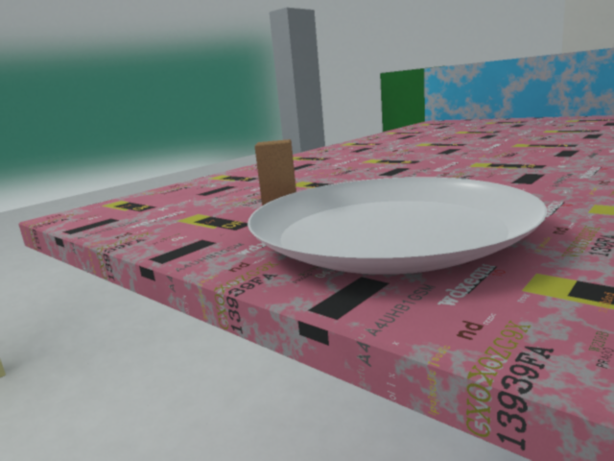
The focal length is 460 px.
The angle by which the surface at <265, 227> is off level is 37°.
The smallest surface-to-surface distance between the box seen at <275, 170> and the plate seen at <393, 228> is 0.3 inches.
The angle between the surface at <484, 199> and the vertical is 55°.
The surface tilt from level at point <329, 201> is 34°.
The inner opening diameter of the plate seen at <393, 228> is 8.1 inches.
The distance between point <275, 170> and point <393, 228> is 5.2 inches.
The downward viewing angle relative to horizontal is 17°.
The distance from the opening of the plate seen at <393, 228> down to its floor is 0.7 inches.
